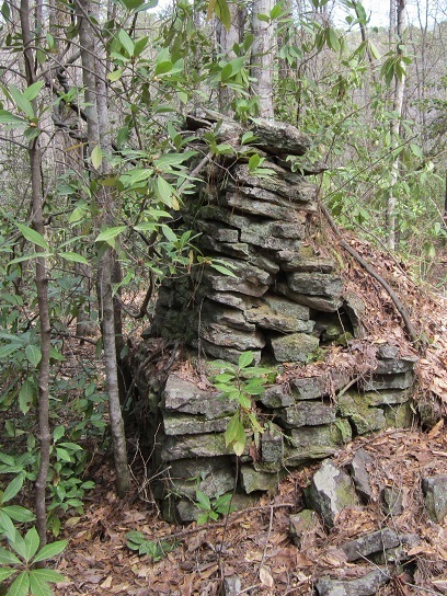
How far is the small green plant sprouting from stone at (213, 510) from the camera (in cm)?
334.4
